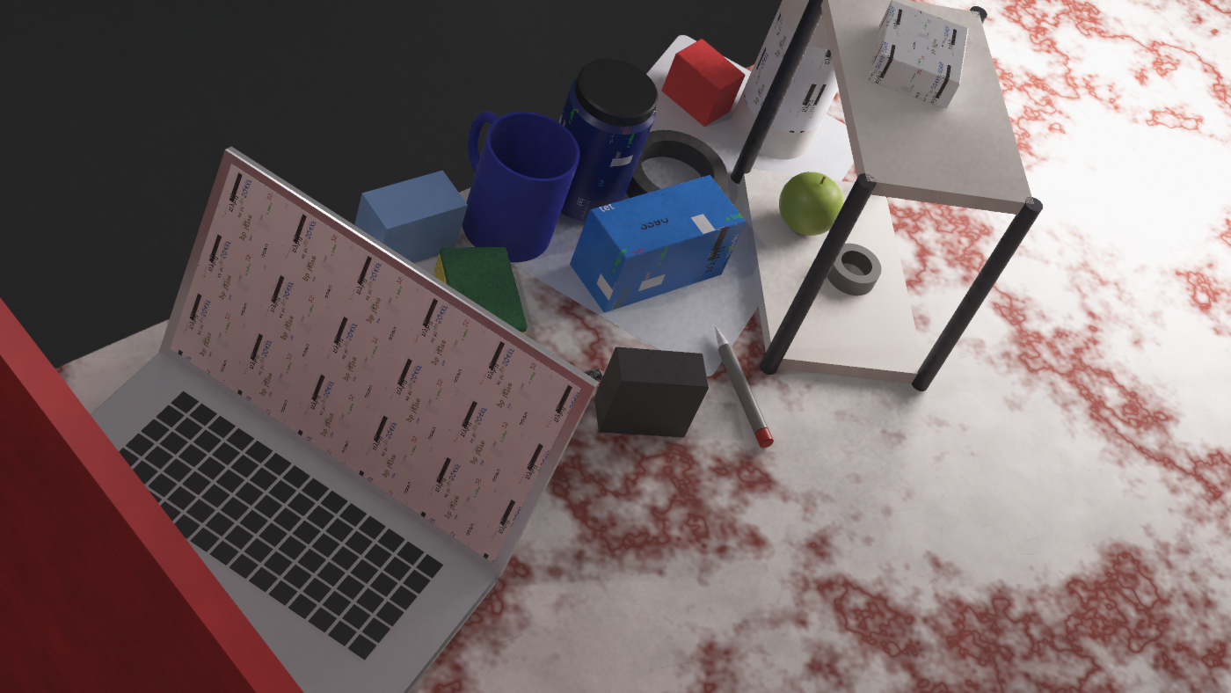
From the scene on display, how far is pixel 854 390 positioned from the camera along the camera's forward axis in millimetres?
1779

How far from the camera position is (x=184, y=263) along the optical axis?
105.16 inches

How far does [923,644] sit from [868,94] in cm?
48.0

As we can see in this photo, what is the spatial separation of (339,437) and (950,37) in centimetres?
64.5

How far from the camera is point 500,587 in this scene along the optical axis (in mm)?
1538

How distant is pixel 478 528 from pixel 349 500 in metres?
0.111

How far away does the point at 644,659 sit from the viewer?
1.532 meters

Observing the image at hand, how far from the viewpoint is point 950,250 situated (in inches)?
76.28

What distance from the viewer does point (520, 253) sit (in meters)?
1.758

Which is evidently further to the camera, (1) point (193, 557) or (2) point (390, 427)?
(2) point (390, 427)

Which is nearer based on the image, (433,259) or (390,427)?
(390,427)

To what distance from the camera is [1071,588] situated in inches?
66.85

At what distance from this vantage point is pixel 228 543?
1483mm

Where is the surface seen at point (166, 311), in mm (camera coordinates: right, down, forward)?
(-623, -48, 2610)

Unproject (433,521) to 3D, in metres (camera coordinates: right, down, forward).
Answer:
(-0.148, 0.143, 1.534)

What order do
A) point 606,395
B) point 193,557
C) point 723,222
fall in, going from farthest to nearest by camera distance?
point 723,222
point 606,395
point 193,557

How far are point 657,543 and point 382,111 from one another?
1.516 metres
